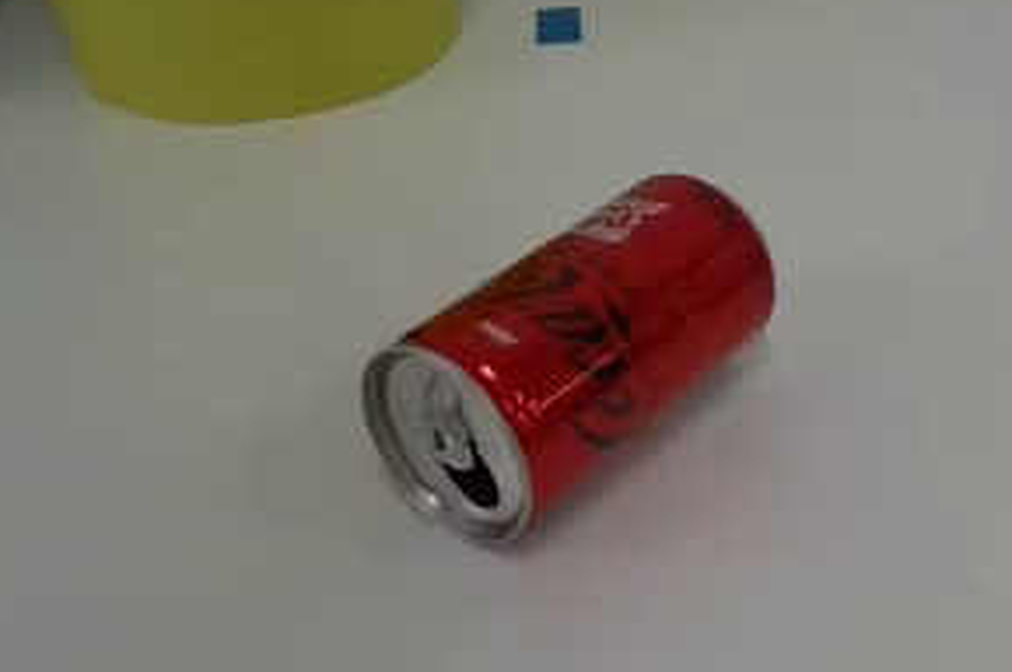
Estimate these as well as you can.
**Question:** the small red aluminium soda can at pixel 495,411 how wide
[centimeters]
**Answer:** approximately 4.9 cm

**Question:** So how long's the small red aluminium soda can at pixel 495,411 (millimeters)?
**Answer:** approximately 111 mm

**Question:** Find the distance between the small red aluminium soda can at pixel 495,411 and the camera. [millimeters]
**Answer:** approximately 297 mm

